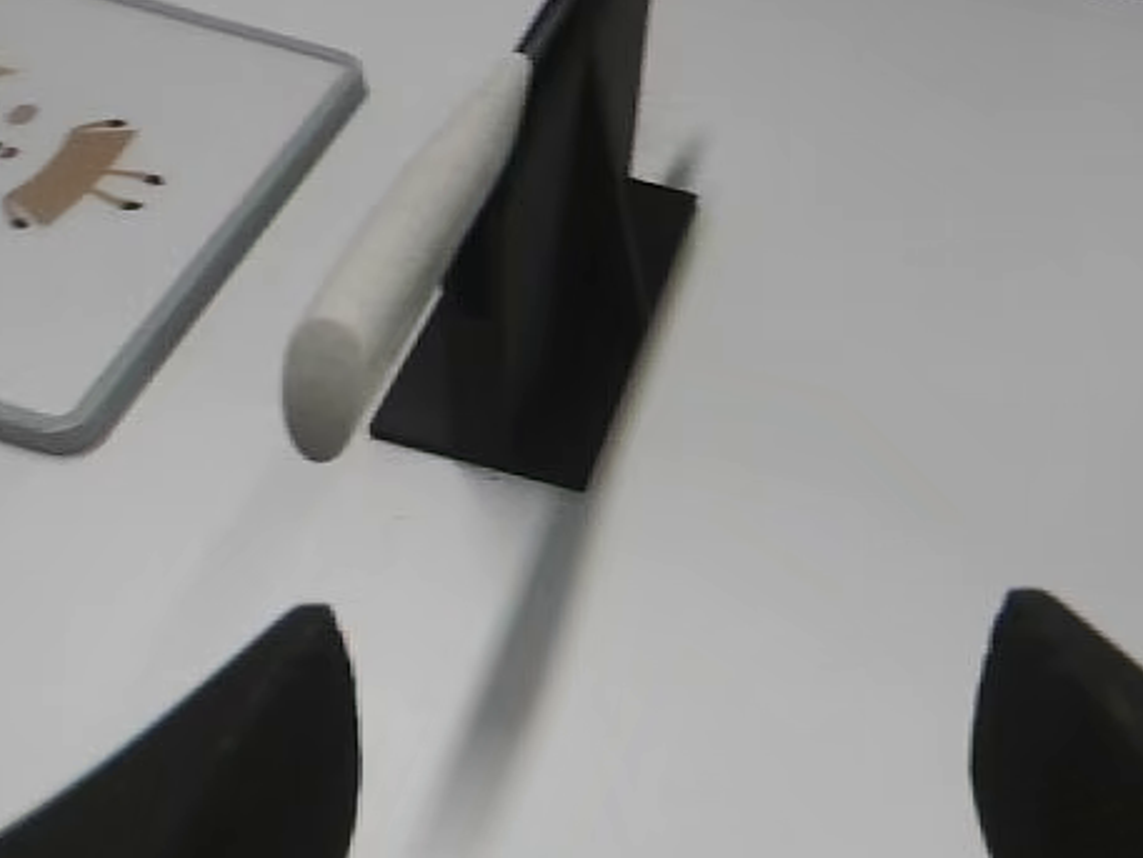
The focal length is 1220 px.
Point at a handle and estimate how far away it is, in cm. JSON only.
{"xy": [363, 316], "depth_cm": 26.1}
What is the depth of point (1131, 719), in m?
0.09
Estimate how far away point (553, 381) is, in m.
0.44
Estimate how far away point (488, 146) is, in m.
0.32
